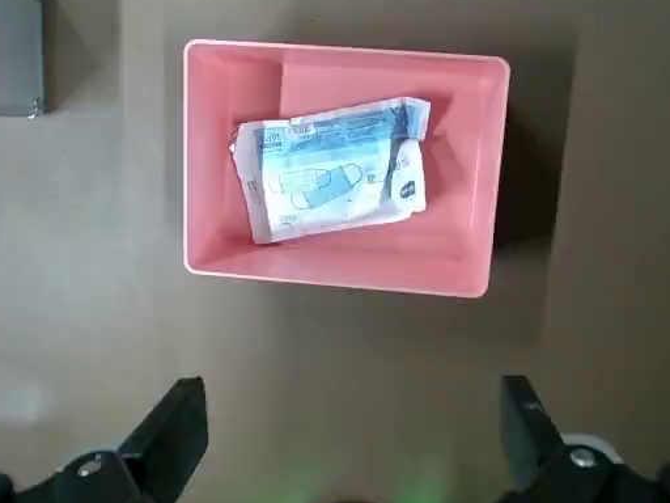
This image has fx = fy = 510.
(1) How should the jaws travel relative to themselves to get to the flat plastic-wrapped pale mask packet in centimeters? Just the number. Use signs: + is right and up and forward.
Solution: -5, 2, 44
